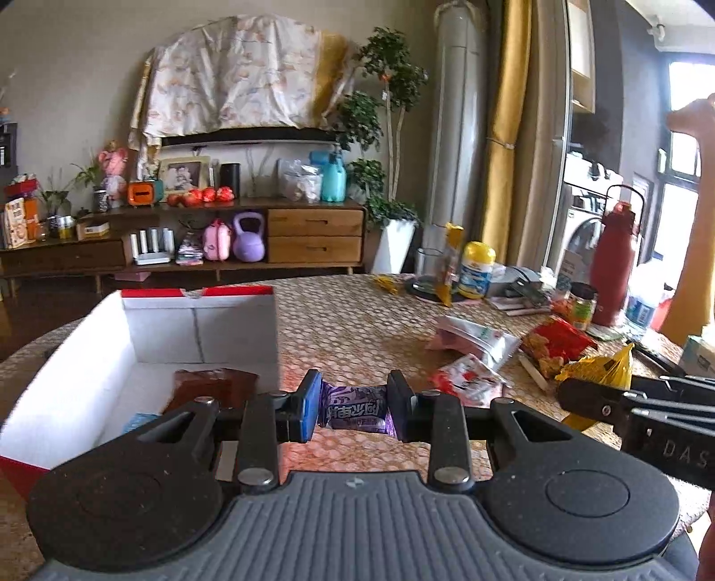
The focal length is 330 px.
Are the camera and the point at x=554, y=183 separated by more than 2 m? Return a boolean.
false
Are the camera and the point at x=398, y=264 separated by more than 1 m? Return a boolean.
true
Are the camera and the point at x=449, y=329 separated by more than 0.9 m? Return a boolean.
false
Are the camera and the point at x=294, y=221 separated by more than 3.7 m? Return a boolean.
false
